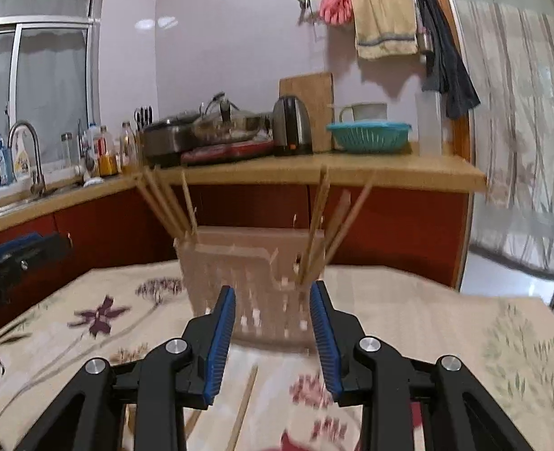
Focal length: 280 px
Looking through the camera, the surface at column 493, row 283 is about 1.10 m away.
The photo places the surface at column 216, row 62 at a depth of 1.31 m.
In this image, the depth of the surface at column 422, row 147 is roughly 0.78 m.
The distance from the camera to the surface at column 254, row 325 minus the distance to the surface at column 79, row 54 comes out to -0.87 m.
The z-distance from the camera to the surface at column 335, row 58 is 1.02 m.
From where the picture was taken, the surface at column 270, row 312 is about 0.32 m away.
